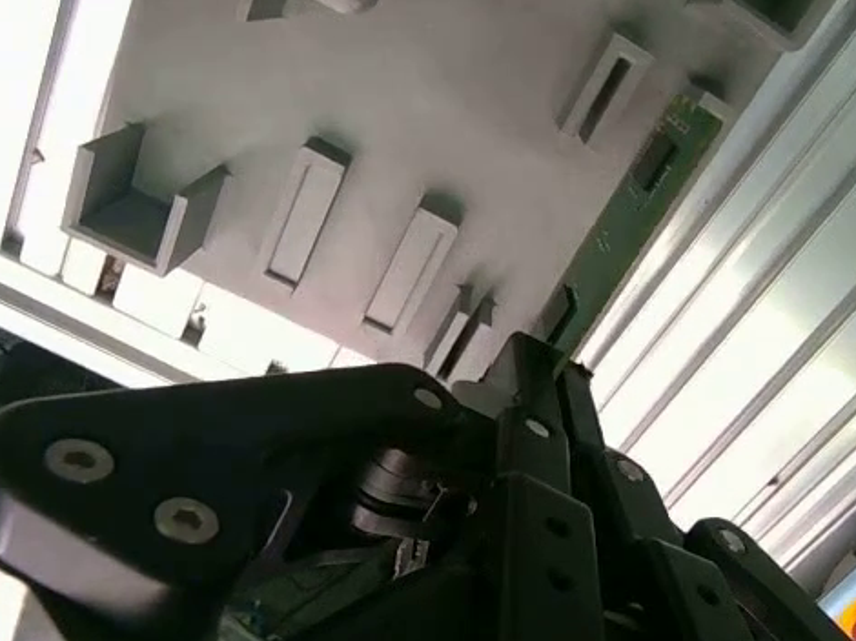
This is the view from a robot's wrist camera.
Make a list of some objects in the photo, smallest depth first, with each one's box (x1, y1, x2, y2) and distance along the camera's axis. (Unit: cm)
gray rectangular block: [559, 33, 654, 144]; 24.5 cm
gray slotted block: [64, 124, 228, 275]; 26.4 cm
gray rectangular block: [259, 142, 348, 288]; 27.0 cm
gray rectangular block: [364, 208, 459, 333]; 28.0 cm

